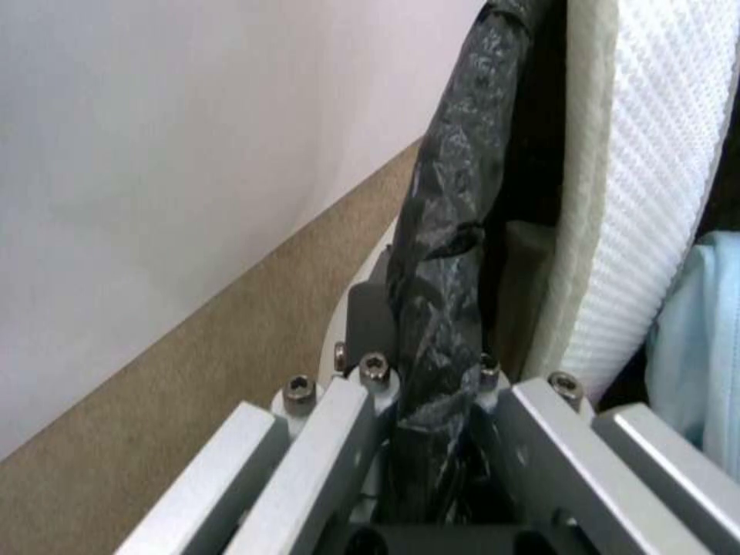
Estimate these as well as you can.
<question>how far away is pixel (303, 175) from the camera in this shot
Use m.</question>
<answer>0.41 m.</answer>
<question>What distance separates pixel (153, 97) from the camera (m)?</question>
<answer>0.23 m.</answer>
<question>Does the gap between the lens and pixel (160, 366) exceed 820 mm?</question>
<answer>No.</answer>
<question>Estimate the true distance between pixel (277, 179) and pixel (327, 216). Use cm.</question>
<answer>12 cm.</answer>
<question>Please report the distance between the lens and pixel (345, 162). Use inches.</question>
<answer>18 in.</answer>
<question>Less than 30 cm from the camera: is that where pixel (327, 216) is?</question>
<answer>No.</answer>
